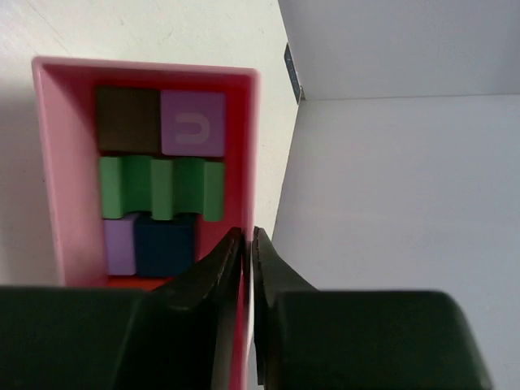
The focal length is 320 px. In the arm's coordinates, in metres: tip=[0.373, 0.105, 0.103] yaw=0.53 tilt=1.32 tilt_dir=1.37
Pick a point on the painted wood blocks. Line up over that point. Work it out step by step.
Painted wood blocks: at (162, 219)
Going straight down, the gripper lands at: (200, 231)
Error right in the picture ≈ -0.012 m
Error up in the picture ≈ 0.006 m
Picture right, in the arm's axes = (cos(yaw), sin(yaw)) = (cos(0.53), sin(0.53)) = (0.863, 0.506)
Picture up, in the arm's axes = (-sin(yaw), cos(yaw)) = (-0.506, 0.863)
Move = error right * picture right + error up * picture up = -0.012 * (0.863, 0.506) + 0.006 * (-0.506, 0.863) = (-0.013, -0.001) m
New position = tip + move = (0.373, 0.105) + (-0.013, -0.001) = (0.360, 0.104) m
Length of the move = sqrt((-0.013)^2 + (-0.001)^2) = 0.013 m
Lined up to begin with (within 0.02 m)? 0.013 < 0.02, so yes
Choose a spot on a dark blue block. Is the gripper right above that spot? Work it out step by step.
Dark blue block: at (164, 244)
Going straight down, the gripper lands at: (200, 231)
Error right in the picture ≈ -0.011 m
Error up in the picture ≈ -0.006 m
Picture right, in the arm's axes = (cos(yaw), sin(yaw)) = (cos(0.53), sin(0.53)) = (0.863, 0.506)
Picture up, in the arm's axes = (-sin(yaw), cos(yaw)) = (-0.506, 0.863)
Move = error right * picture right + error up * picture up = -0.011 * (0.863, 0.506) + (-0.006) * (-0.506, 0.863) = (-0.006, -0.011) m
New position = tip + move = (0.373, 0.105) + (-0.006, -0.011) = (0.367, 0.094) m
Length of the move = sqrt((-0.006)^2 + (-0.011)^2) = 0.013 m
Lined up (within 0.02 m)? 0.013 < 0.02, so yes
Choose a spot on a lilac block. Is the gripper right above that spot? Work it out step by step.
Lilac block: at (119, 244)
Going straight down, the gripper lands at: (200, 231)
Error right in the picture ≈ -0.021 m
Error up in the picture ≈ -0.006 m
Picture right, in the arm's axes = (cos(yaw), sin(yaw)) = (cos(0.53), sin(0.53)) = (0.863, 0.506)
Picture up, in the arm's axes = (-sin(yaw), cos(yaw)) = (-0.506, 0.863)
Move = error right * picture right + error up * picture up = -0.021 * (0.863, 0.506) + (-0.006) * (-0.506, 0.863) = (-0.015, -0.016) m
New position = tip + move = (0.373, 0.105) + (-0.015, -0.016) = (0.358, 0.089) m
Length of the move = sqrt((-0.015)^2 + (-0.016)^2) = 0.022 m
Lined up (within 0.02 m)? 0.022 >= 0.02, so no
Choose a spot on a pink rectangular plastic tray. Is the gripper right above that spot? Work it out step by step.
Pink rectangular plastic tray: at (146, 66)
Going straight down, the gripper lands at: (200, 231)
Error right in the picture ≈ -0.044 m
Error up in the picture ≈ 0.066 m
Picture right, in the arm's axes = (cos(yaw), sin(yaw)) = (cos(0.53), sin(0.53)) = (0.863, 0.506)
Picture up, in the arm's axes = (-sin(yaw), cos(yaw)) = (-0.506, 0.863)
Move = error right * picture right + error up * picture up = -0.044 * (0.863, 0.506) + 0.066 * (-0.506, 0.863) = (-0.071, 0.035) m
New position = tip + move = (0.373, 0.105) + (-0.071, 0.035) = (0.302, 0.140) m
Length of the move = sqrt((-0.071)^2 + 0.035^2) = 0.079 m
Lined up (within 0.02 m)? 0.079 >= 0.02, so no
